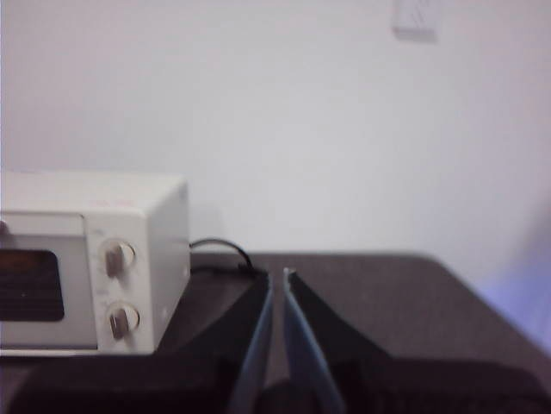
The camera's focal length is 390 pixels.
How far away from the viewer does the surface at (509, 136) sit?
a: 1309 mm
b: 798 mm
b
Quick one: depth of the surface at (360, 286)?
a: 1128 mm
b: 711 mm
b
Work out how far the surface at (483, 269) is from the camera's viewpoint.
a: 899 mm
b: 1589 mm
a
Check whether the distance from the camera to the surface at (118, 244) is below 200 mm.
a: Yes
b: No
b
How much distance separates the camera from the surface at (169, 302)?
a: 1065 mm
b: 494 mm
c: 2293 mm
b
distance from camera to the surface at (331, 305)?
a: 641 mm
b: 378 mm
a
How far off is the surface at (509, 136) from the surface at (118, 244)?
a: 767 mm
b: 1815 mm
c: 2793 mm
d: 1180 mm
a
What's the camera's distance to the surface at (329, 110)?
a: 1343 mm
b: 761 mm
b
